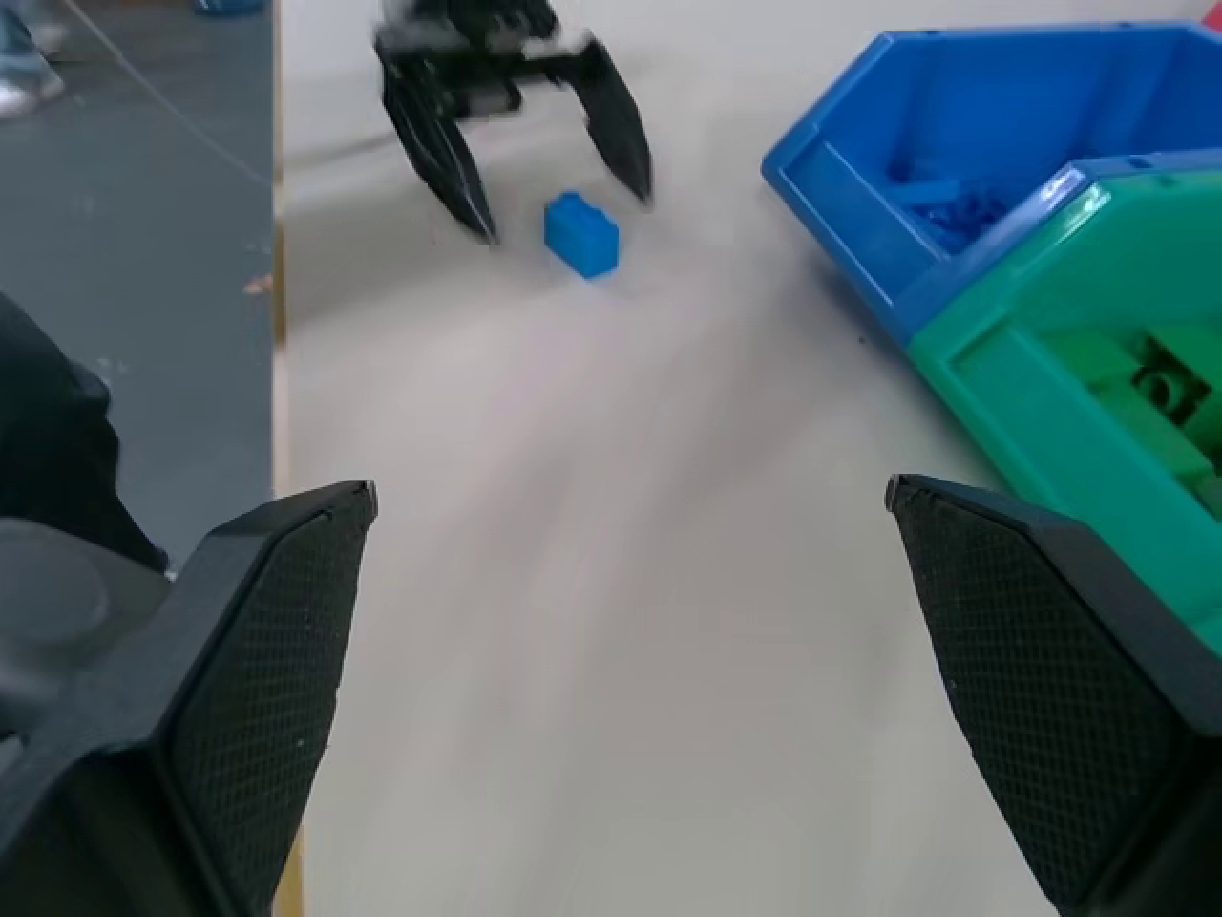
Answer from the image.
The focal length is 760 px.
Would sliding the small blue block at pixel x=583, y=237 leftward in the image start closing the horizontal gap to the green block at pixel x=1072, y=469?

no

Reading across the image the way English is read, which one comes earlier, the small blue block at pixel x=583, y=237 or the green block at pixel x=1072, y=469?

the small blue block

